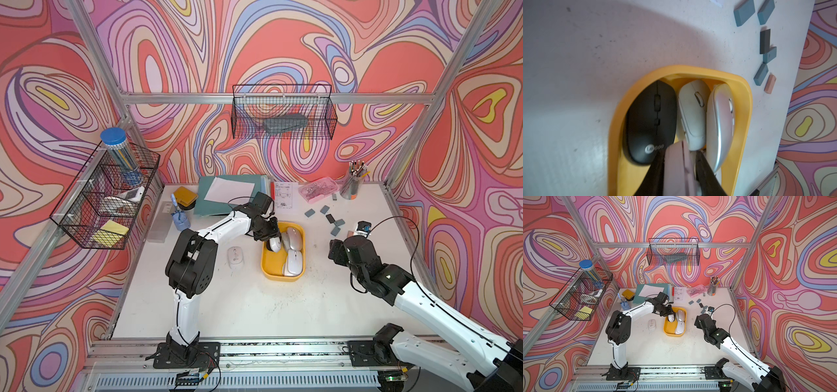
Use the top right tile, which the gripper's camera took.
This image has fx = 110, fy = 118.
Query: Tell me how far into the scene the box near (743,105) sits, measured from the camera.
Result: 14.9 cm
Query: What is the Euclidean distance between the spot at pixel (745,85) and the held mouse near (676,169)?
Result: 11.7 cm
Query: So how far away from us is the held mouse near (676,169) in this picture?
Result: 7.6 cm
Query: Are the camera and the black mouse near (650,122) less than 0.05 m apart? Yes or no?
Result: no
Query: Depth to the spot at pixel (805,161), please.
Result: 47.0 cm
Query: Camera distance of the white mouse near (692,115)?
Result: 13.5 cm
